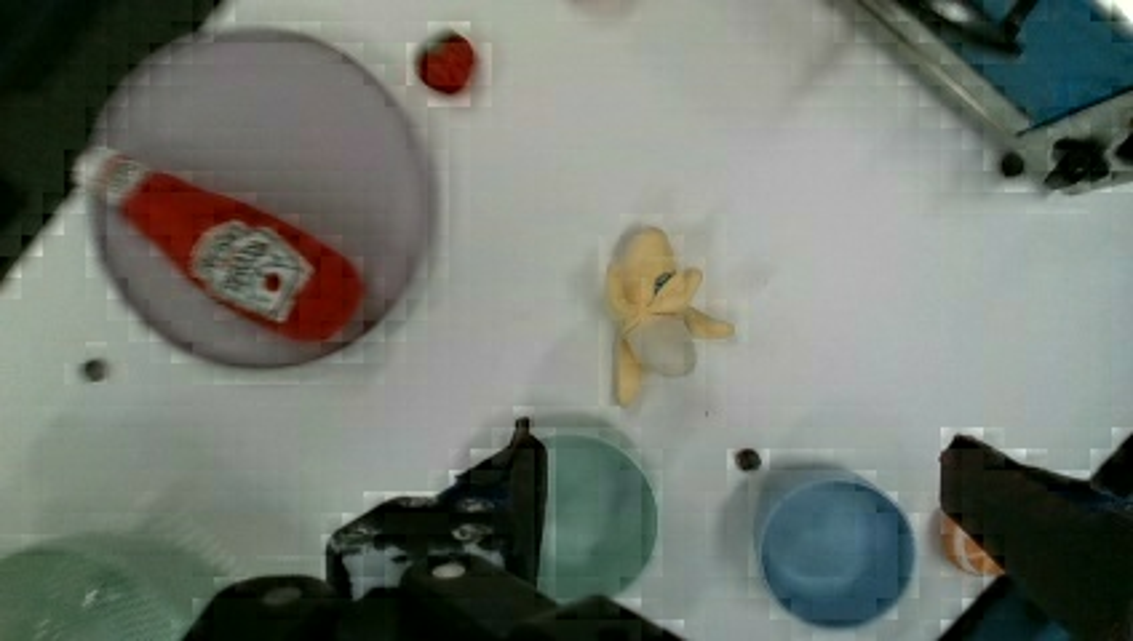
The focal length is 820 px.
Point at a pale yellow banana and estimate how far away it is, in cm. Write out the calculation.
Position in the image: (650, 311)
Endpoints: (612, 260), (680, 372)
Apparent span = √((680 - 612)² + (372 - 260)²) = 131 px
True span ≈ 9.7 cm
Distance from the camera = focal length × true span / apparent span = 820 × 9.7 / 131 = 60.7 cm
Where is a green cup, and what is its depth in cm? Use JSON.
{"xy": [594, 514], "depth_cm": 59.4}
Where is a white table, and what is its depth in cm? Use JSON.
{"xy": [829, 268], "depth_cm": 62.5}
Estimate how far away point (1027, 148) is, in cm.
61.5
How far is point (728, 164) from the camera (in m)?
0.62
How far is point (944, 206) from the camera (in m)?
0.63
